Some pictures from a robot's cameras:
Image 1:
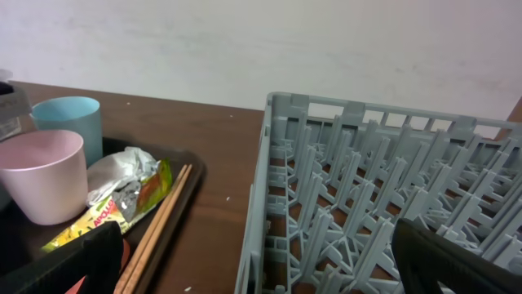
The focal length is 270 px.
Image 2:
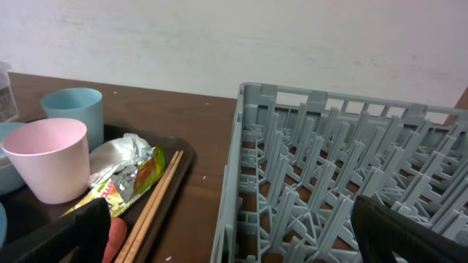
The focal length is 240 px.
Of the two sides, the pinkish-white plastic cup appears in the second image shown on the left.
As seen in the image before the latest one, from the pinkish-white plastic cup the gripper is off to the right.
